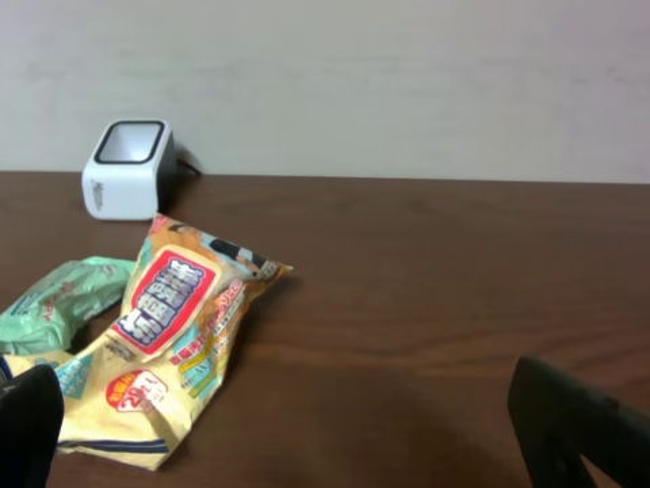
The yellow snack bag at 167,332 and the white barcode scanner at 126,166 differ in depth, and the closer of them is the yellow snack bag.
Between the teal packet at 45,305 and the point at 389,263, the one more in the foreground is the teal packet at 45,305.
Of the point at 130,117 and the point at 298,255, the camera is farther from the point at 130,117.
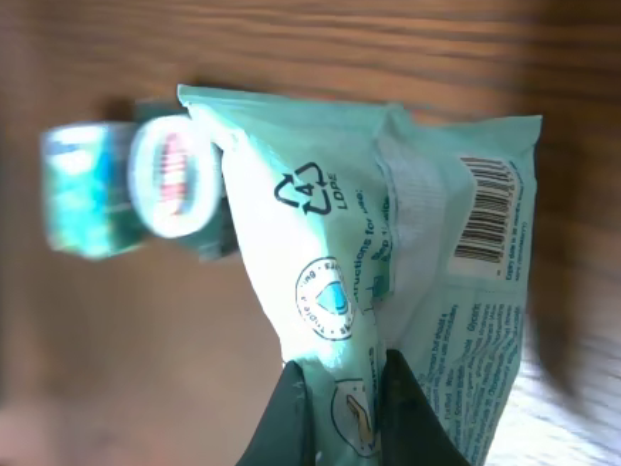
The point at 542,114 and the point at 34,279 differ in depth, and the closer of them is the point at 542,114.
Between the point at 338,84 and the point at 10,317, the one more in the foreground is the point at 338,84.
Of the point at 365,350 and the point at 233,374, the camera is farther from the point at 233,374.
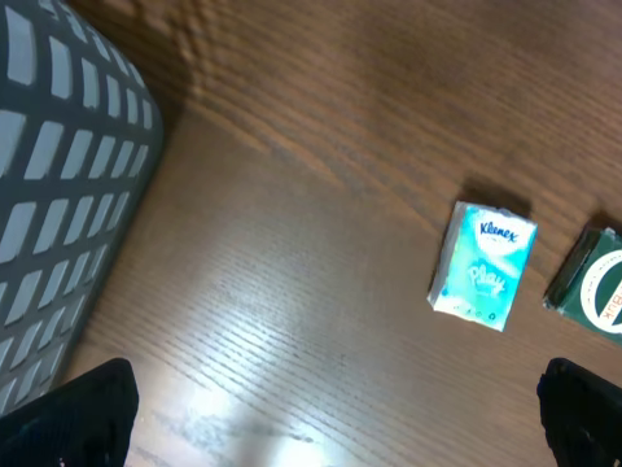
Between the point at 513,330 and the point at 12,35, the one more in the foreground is the point at 12,35.
